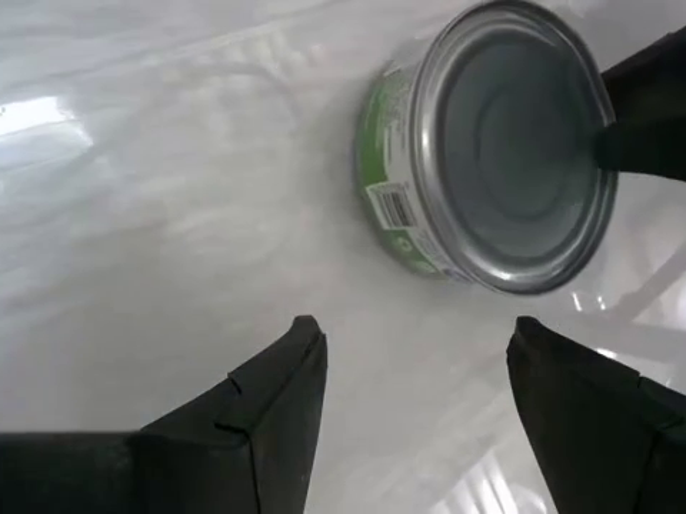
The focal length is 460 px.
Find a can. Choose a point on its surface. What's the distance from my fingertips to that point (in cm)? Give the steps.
Where the fingertips would meet: at (415, 342), depth ≈ 11.0 cm
Can: at (488, 192), depth ≈ 13.5 cm
Ahead = object depth - fingertip depth = 13.5 - 11.0 = 2.5 cm
Right of the fingertips ≈ 2.4 cm
Down from the fingertips ≈ -3.9 cm
Straight-line distance = √(ahead² + right² + down²) = √(2.5² + 2.4² + (-3.9)²) = 5.2 cm
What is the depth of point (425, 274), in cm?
16.6
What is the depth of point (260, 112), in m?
0.134
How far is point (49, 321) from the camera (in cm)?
10.9
